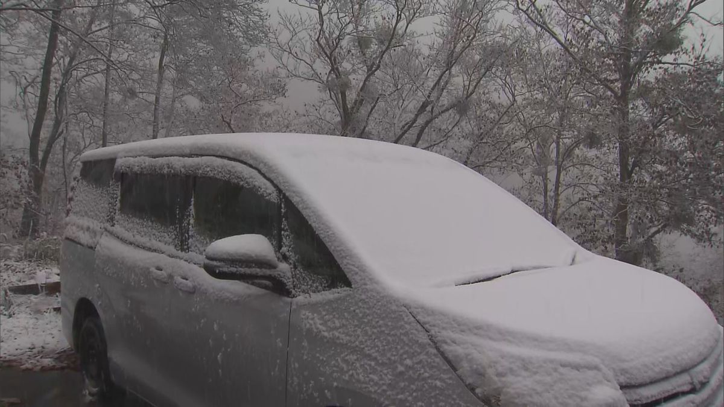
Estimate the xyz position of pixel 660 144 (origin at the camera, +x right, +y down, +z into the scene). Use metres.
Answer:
(8.11, -1.60, 13.02)

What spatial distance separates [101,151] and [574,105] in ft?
45.1

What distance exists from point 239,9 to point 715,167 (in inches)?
465

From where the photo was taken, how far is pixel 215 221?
7.68 feet

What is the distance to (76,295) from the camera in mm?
3402

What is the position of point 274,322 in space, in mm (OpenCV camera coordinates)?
(-346, 469, 1894)

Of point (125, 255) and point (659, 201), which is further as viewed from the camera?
point (659, 201)

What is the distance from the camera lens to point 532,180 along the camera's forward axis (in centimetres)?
1777

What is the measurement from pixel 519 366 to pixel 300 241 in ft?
3.04

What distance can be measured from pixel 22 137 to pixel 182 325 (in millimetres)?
22452

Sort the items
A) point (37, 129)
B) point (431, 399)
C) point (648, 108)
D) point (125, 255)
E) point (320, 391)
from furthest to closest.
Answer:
point (37, 129)
point (648, 108)
point (125, 255)
point (320, 391)
point (431, 399)

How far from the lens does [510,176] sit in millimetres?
15773

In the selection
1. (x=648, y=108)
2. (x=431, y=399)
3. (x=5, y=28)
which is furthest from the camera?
(x=648, y=108)

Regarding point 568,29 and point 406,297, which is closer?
point 406,297

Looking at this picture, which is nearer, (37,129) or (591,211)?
(591,211)

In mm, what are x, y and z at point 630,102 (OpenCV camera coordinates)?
(7970, -3006, 14234)

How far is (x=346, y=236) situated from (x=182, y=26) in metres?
9.77

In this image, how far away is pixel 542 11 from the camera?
15.1m

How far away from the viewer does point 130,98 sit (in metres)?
14.7

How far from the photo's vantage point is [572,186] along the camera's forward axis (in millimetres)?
17172

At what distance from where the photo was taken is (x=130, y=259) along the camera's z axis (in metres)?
2.84

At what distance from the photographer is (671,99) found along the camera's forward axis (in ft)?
40.6

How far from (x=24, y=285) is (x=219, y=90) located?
848cm
